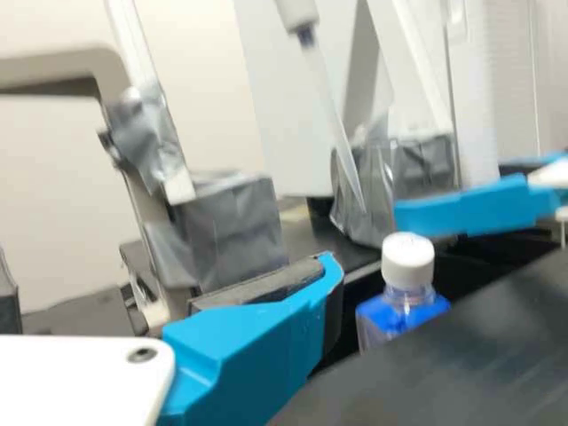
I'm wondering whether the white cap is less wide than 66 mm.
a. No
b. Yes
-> b
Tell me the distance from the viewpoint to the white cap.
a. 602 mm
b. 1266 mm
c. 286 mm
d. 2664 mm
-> c
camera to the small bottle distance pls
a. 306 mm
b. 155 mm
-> a
